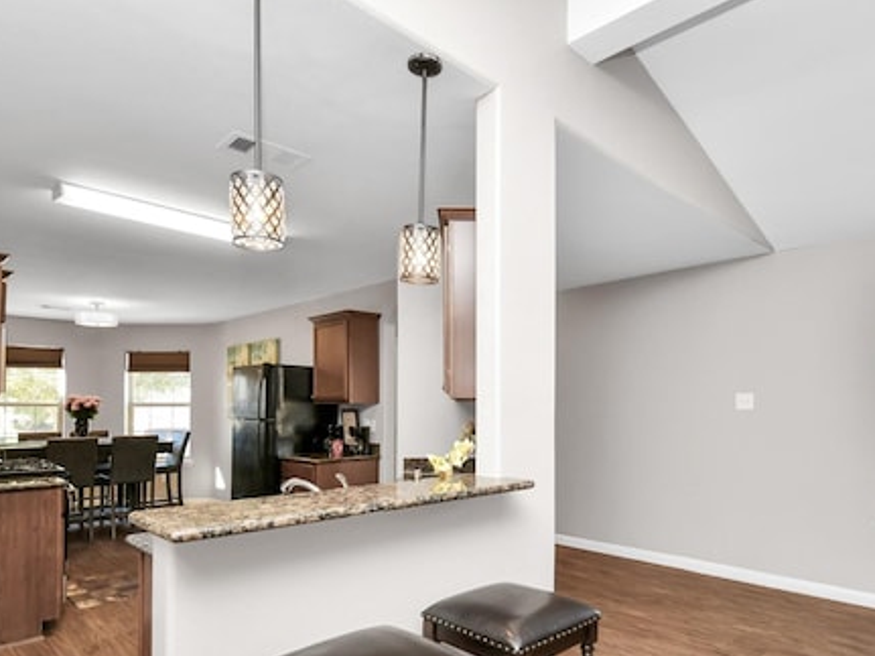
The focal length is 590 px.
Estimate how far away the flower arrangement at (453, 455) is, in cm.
208.9
